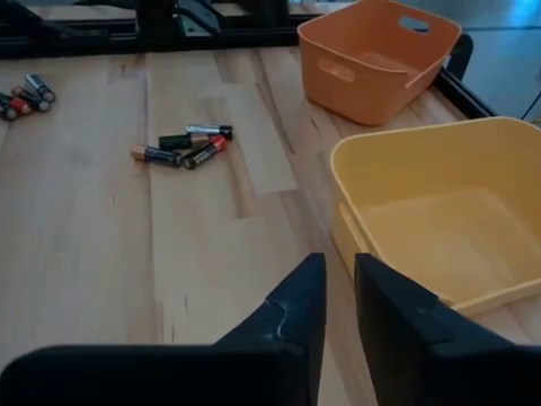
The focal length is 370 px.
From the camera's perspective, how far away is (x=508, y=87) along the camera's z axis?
220.3 cm

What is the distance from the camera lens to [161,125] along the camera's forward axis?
41.1cm

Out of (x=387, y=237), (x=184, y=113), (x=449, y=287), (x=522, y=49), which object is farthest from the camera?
(x=522, y=49)

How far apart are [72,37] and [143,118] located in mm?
189

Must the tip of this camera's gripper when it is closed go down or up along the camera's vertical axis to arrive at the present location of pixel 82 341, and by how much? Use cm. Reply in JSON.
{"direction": "down", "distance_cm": 7.0}

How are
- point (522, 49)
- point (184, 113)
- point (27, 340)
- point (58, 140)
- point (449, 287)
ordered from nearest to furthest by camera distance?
point (27, 340) < point (449, 287) < point (58, 140) < point (184, 113) < point (522, 49)

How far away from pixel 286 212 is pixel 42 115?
0.964ft

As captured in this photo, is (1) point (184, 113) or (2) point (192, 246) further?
(1) point (184, 113)

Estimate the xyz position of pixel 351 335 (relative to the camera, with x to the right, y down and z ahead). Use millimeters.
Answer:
(56, 93, 252)

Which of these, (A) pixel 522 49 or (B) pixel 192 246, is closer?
(B) pixel 192 246

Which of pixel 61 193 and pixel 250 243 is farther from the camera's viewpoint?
pixel 61 193

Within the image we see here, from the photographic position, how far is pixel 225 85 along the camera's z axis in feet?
1.558

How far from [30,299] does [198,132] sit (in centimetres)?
20.7

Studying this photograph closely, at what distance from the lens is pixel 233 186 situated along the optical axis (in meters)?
0.350

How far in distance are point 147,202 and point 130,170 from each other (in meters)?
0.048

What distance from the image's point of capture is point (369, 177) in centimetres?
30.5

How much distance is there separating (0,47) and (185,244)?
1.303ft

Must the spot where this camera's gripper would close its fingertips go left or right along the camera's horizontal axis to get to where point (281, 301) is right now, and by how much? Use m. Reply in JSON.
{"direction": "left", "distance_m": 0.017}

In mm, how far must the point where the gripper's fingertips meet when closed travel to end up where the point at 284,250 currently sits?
193

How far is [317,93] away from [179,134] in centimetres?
16.9

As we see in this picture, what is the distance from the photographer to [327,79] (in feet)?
1.348

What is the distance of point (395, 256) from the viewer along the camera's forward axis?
0.297 m

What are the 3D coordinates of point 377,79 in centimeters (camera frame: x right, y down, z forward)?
(11.0, -12.8, 37.3)

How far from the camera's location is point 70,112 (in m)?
0.422

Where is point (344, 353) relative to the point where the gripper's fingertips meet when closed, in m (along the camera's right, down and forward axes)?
(0.030, 0.082, 0.135)

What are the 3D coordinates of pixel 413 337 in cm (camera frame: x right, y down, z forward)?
(2.4, 2.3, 6.0)

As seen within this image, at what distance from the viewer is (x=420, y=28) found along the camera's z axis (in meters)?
0.474
